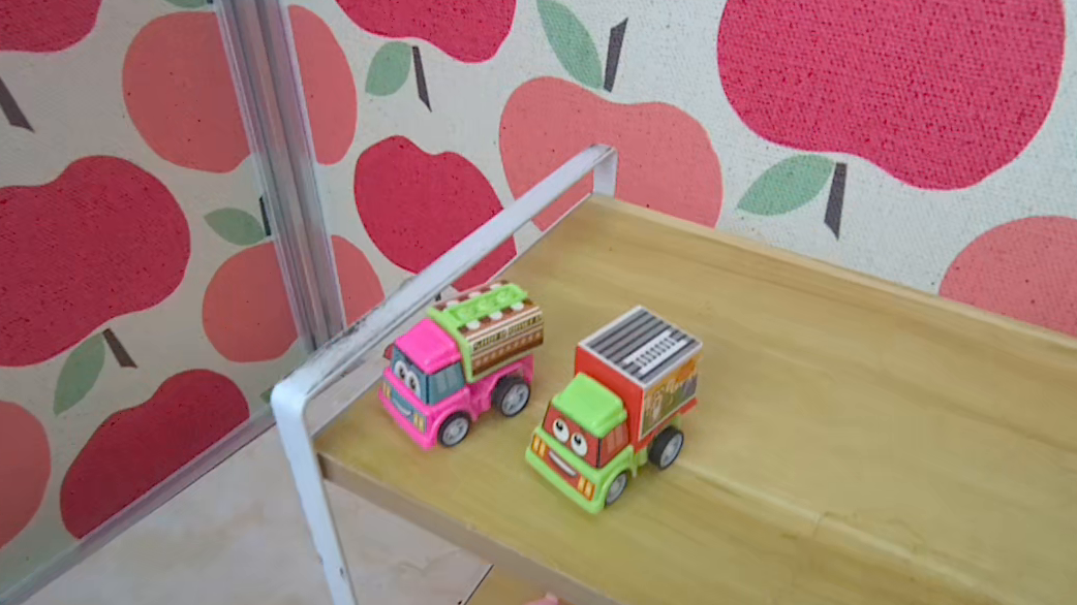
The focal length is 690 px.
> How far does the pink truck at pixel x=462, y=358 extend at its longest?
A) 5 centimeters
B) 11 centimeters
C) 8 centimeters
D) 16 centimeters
A
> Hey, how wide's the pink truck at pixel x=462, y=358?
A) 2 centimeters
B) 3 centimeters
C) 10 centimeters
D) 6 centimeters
B
